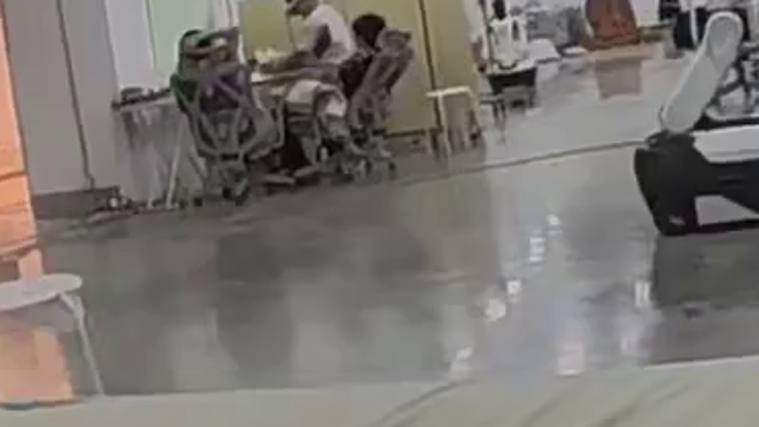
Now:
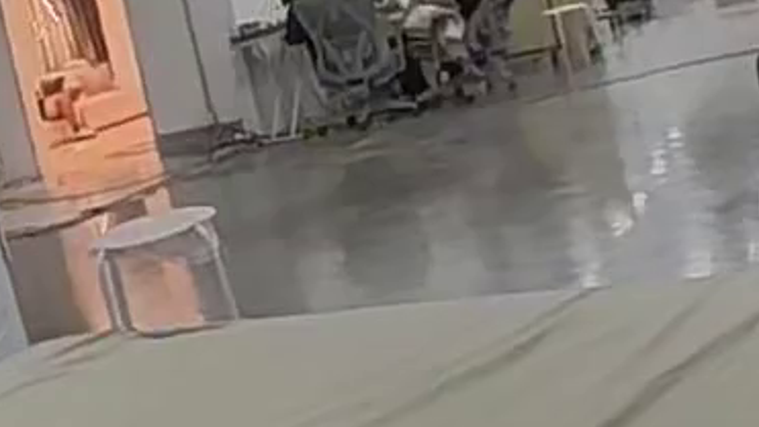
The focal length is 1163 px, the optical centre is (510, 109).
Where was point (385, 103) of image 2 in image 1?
[262, 177]
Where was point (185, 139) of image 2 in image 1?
[60, 202]
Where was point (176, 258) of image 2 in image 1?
[44, 325]
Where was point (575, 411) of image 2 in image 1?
out of view
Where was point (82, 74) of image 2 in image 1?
out of view
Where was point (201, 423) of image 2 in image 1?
out of view
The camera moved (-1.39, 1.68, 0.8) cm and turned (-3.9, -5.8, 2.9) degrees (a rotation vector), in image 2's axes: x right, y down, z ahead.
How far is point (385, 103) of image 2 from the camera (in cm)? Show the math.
Match in image 1: (262, 177)
Lens distortion: small
Without the rotation = (262, 177) rotated by (3.9, 5.8, -2.9) degrees = (385, 107)
Parallax in y = 107 - 103 = 4 px, too small to triangulate
Estimated depth ≈ 780.9 cm
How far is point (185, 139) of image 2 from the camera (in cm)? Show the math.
Match in image 1: (60, 202)
Lens distortion: too large to triangulate
Estimated depth ≈ 830.2 cm
